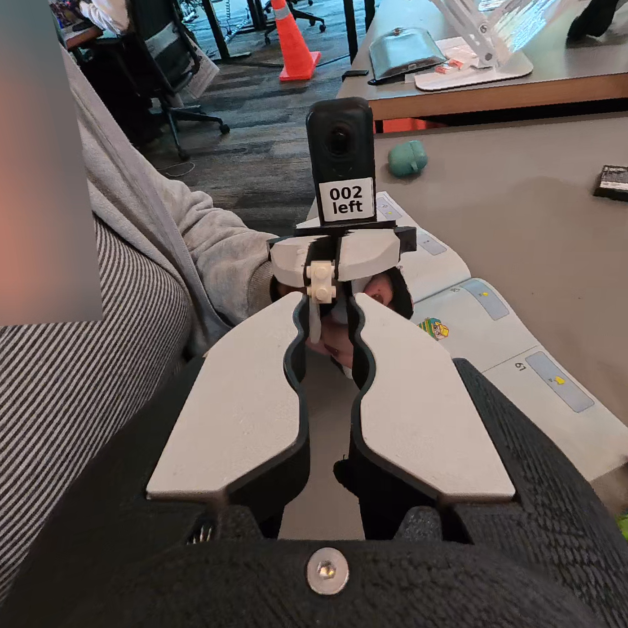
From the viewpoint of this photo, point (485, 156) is fifty centimetres away.
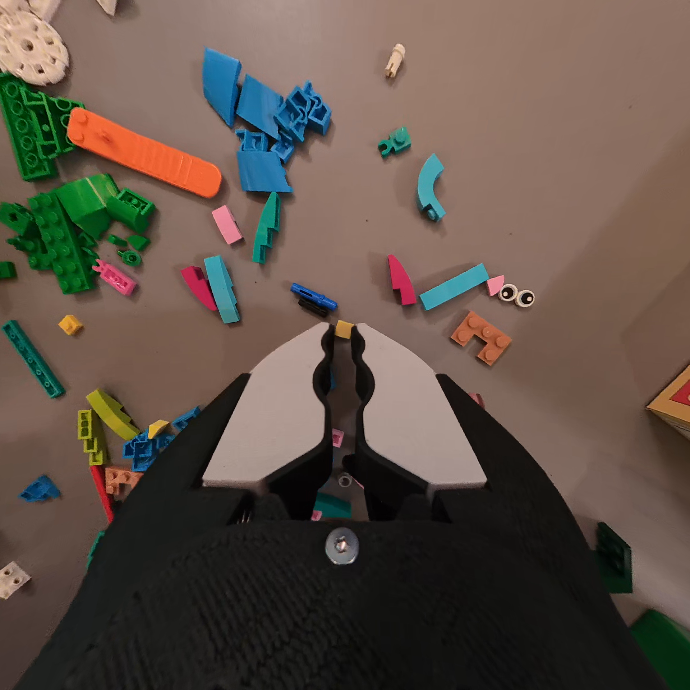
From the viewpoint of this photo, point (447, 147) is thirteen centimetres away.
